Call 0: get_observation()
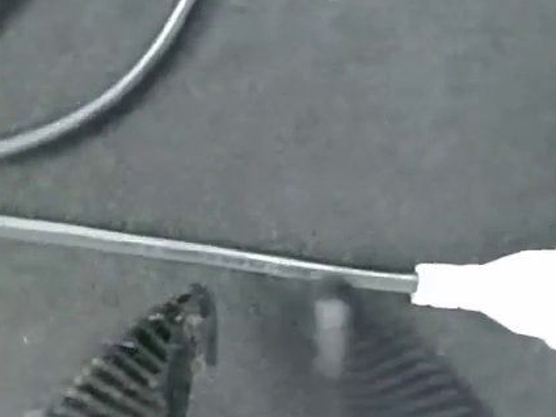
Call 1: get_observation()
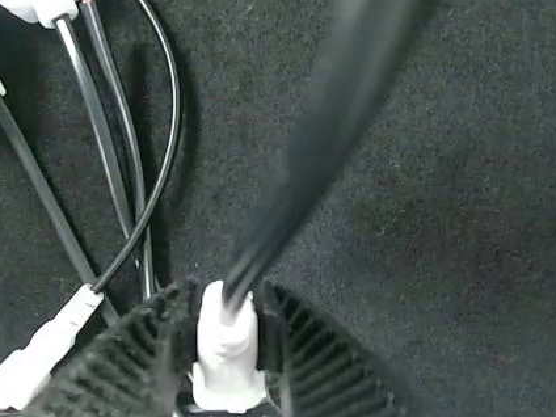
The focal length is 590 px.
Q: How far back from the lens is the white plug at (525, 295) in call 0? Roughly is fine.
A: about 15 centimeters
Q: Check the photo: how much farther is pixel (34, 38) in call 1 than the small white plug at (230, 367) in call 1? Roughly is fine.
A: about 7 centimeters
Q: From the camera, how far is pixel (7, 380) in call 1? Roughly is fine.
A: about 17 centimeters
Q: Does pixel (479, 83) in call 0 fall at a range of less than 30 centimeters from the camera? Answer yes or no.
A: yes
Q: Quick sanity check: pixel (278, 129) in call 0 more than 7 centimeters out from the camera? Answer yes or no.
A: yes
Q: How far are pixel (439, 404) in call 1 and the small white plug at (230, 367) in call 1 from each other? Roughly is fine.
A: about 8 centimeters
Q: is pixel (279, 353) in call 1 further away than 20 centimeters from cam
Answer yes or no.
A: no
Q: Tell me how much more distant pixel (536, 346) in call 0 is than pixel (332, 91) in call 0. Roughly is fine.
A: about 3 centimeters
